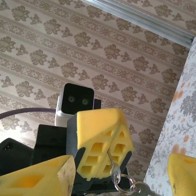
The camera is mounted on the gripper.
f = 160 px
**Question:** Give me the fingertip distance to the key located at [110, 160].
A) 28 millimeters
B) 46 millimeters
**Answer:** B

